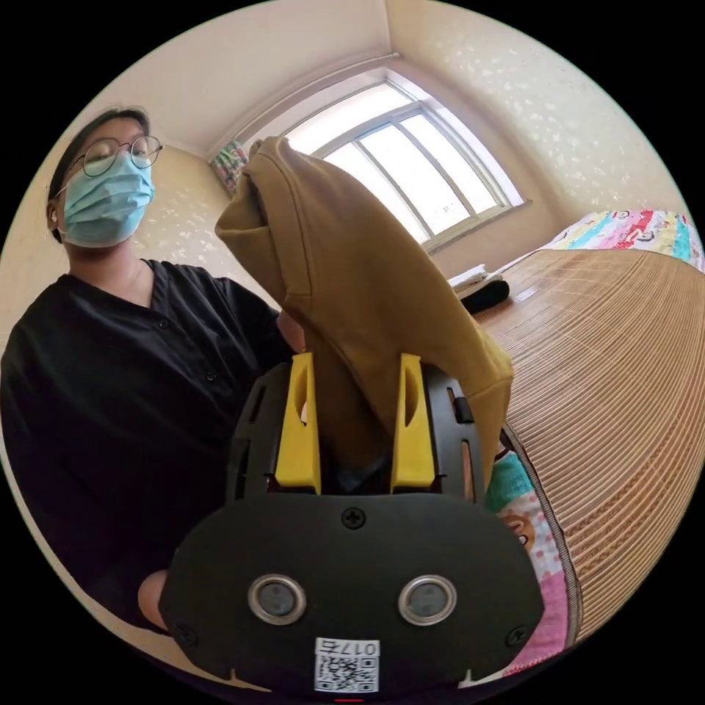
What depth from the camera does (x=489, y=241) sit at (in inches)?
48.26

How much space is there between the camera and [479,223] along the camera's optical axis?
1.209m

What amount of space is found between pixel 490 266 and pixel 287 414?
1.766 meters

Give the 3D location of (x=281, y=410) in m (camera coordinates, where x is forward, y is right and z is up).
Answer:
(0.082, -0.030, -0.021)

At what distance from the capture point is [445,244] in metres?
1.337

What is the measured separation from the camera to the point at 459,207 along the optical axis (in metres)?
1.338

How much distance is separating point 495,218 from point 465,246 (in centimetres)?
37.7

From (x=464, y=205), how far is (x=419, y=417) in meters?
2.042

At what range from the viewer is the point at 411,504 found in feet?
0.153

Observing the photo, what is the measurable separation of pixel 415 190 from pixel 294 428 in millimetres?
2052

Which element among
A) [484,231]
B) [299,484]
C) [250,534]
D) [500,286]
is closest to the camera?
[250,534]

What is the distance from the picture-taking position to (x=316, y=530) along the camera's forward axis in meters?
0.041

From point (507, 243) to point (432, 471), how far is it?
6.139ft

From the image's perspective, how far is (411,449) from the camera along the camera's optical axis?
0.069 m

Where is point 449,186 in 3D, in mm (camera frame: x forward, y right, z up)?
(1289, 817, 1505)

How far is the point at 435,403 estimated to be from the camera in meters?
0.084

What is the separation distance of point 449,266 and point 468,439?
165.1 cm

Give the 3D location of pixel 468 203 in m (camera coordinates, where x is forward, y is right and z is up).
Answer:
(1.293, 0.971, 1.350)

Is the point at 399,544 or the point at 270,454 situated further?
the point at 270,454

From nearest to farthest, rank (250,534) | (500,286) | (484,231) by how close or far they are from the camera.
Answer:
(250,534) < (500,286) < (484,231)

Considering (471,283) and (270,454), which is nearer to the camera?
(270,454)

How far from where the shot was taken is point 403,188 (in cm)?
138.7

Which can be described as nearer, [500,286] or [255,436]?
[255,436]
